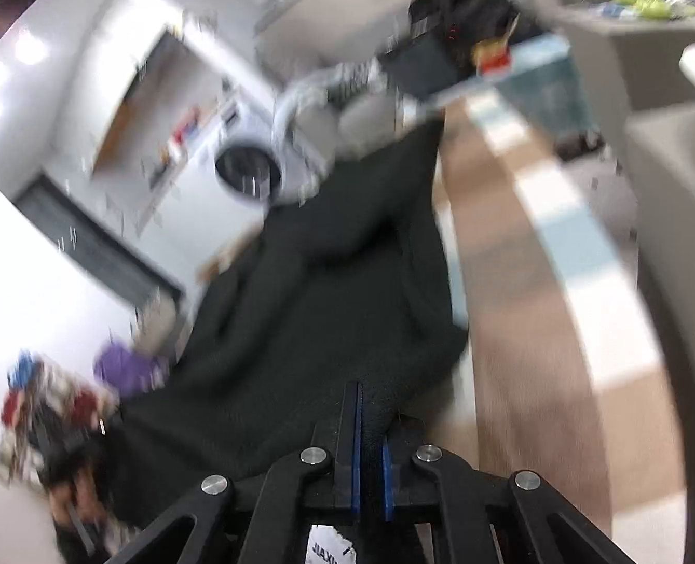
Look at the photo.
### Find the real distance, not the image one, between pixel <315, 134> and pixel <509, 416>.
[A] 1.163 m
[B] 1.748 m
[C] 2.627 m
[D] 0.774 m
[B]

### Which is the more faraway one, pixel <484, 291> or pixel <325, 247>?
[A] pixel <484, 291>
[B] pixel <325, 247>
[B]

### Which is further into the scene, pixel <315, 134> or pixel <599, 495>?
[A] pixel <315, 134>
[B] pixel <599, 495>
[A]

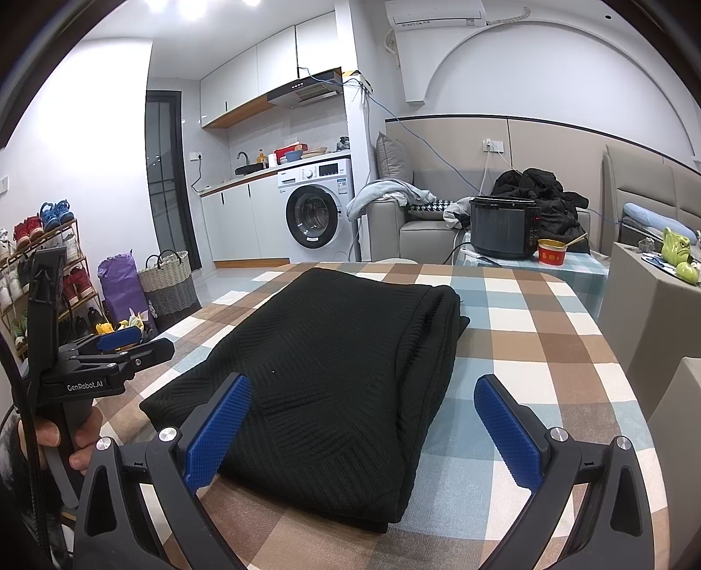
### Find the real distance, not the image one, between pixel <142, 199> and pixel <311, 105>.
[A] 2.012 m
[B] 0.959 m
[A]

### Which is the more faraway one, pixel <176, 277> or pixel <440, 137>?
[A] pixel <176, 277>
[B] pixel <440, 137>
[B]

### Which is further into the scene, pixel <341, 239> or pixel <221, 426>?
[A] pixel <221, 426>
[B] pixel <341, 239>
[B]

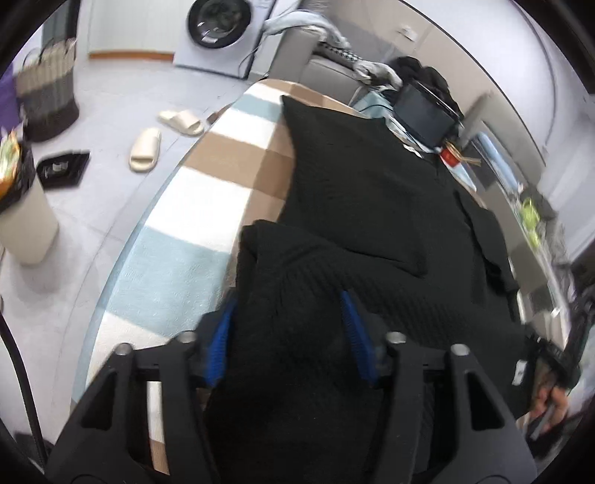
### Find the real distance, not the image one, between pixel <275, 283> and pixel <230, 257>.
[A] 0.016 m
[B] 0.040 m
[C] 0.025 m
[B]

### Which is the more faraway one, pixel <275, 283> or pixel <402, 169>?
[A] pixel <275, 283>
[B] pixel <402, 169>
[B]

### Which is further into the scene, pixel <132, 132> or pixel <265, 382>?
[A] pixel <265, 382>
[B] pixel <132, 132>
[B]

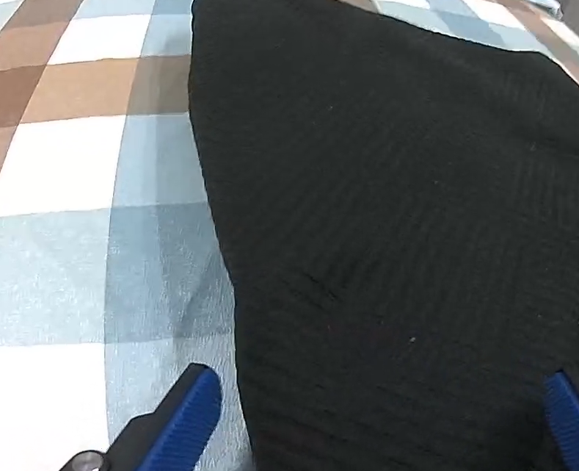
### Find the real distance, not the image one, between pixel <220, 149> and pixel <144, 45>.
[A] 0.333 m
[B] 0.700 m
[C] 0.158 m
[C]

### Which is the more faraway one, pixel <346, 457> or pixel <163, 213>?
[A] pixel <163, 213>
[B] pixel <346, 457>
[A]

### Which is further into the scene, pixel <220, 149> or pixel <144, 45>?
[A] pixel <144, 45>
[B] pixel <220, 149>
[A]

